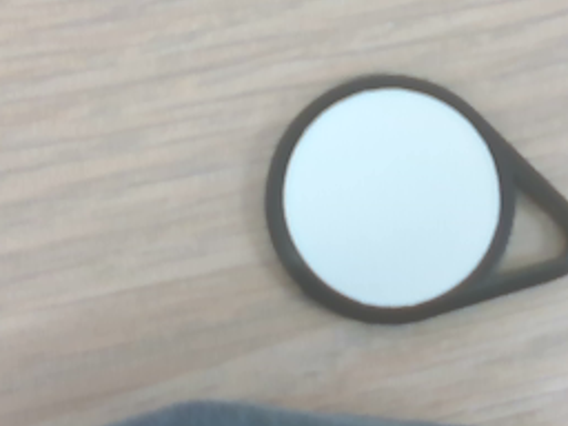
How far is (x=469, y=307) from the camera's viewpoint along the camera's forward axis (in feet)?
0.615

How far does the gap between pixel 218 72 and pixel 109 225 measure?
26 millimetres

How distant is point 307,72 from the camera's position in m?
0.187

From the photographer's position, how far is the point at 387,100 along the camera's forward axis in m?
0.184

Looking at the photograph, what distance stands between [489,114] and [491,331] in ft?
0.100

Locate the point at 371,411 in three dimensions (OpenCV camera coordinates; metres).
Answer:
(0.012, 0.028, 0.187)

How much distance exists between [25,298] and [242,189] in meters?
0.033

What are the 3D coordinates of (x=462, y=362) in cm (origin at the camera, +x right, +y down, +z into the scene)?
(2.5, 2.1, 18.7)

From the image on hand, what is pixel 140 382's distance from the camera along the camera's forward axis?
0.186 m

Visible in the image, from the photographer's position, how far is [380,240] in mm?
183

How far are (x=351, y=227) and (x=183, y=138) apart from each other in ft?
0.087

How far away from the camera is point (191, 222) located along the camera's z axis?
0.186 metres

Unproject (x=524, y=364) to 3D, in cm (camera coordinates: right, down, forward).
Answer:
(3.4, 2.1, 18.7)

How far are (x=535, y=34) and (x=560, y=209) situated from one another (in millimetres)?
25

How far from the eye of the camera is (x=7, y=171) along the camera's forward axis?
0.185 m

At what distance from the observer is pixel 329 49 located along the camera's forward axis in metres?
0.187

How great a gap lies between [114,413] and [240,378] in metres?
0.018

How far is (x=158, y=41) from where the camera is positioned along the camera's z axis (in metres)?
0.186
